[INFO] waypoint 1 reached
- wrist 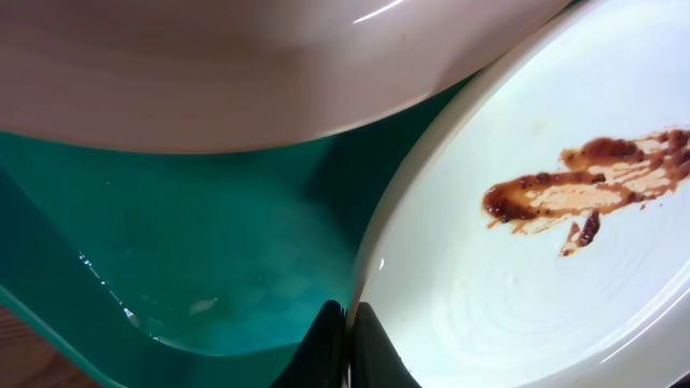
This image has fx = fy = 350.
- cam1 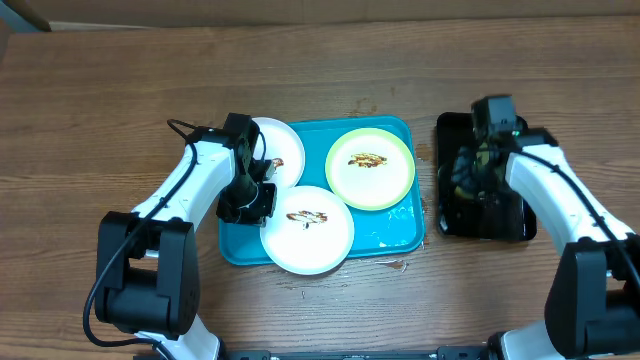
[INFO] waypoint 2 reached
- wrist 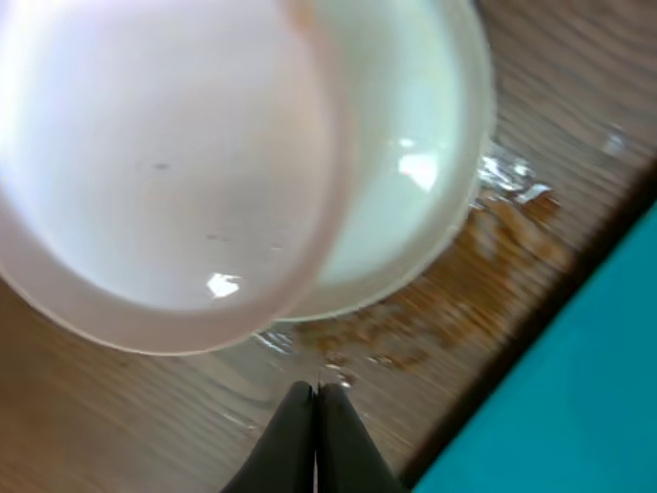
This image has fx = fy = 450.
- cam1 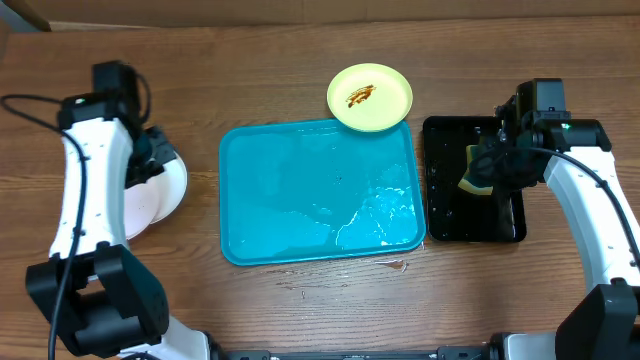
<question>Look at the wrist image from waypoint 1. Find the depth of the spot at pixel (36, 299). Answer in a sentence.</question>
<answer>The photo places the spot at pixel (36, 299) at a depth of 9.6 cm.</answer>
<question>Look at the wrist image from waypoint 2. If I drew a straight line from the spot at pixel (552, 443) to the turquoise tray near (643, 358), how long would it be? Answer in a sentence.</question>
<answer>Going straight from the spot at pixel (552, 443) to the turquoise tray near (643, 358) covers 6.5 cm.</answer>
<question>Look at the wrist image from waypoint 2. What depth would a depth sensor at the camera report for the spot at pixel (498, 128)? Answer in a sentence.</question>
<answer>The distance from the camera to the spot at pixel (498, 128) comes out to 20.6 cm.</answer>
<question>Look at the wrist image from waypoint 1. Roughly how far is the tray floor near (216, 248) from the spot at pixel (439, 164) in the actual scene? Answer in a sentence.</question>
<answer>A string stretched from the tray floor near (216, 248) to the spot at pixel (439, 164) would measure 7.6 cm.</answer>
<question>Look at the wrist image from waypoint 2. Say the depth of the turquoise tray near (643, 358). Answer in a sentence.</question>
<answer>Seen from the camera, the turquoise tray near (643, 358) lies at a depth of 22.5 cm.</answer>
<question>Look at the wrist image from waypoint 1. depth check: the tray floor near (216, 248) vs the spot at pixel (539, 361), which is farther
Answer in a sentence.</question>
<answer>Depth comparison of the tray floor near (216, 248) and the spot at pixel (539, 361): the farther is the spot at pixel (539, 361).</answer>
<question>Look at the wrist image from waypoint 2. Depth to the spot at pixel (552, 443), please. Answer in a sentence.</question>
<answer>The camera is separated from the spot at pixel (552, 443) by 24.3 cm.</answer>
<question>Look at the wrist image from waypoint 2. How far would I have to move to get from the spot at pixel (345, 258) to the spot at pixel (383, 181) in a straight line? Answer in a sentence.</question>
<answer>The real-world distance between the spot at pixel (345, 258) and the spot at pixel (383, 181) is approximately 4.2 cm.</answer>
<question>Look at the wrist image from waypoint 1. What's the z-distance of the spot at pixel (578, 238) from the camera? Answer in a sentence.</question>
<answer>The range from the camera to the spot at pixel (578, 238) is 12.1 cm.</answer>
